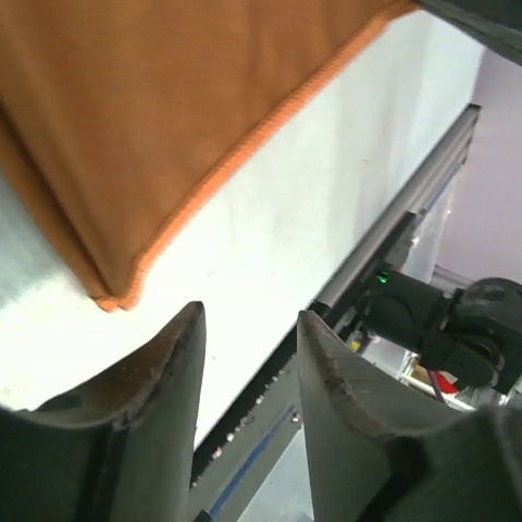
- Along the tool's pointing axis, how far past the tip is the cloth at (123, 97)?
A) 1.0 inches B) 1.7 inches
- B
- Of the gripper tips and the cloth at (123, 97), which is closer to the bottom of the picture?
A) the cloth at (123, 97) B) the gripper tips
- B
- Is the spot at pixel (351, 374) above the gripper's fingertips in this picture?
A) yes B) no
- B
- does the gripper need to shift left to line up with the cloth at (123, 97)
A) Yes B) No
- A
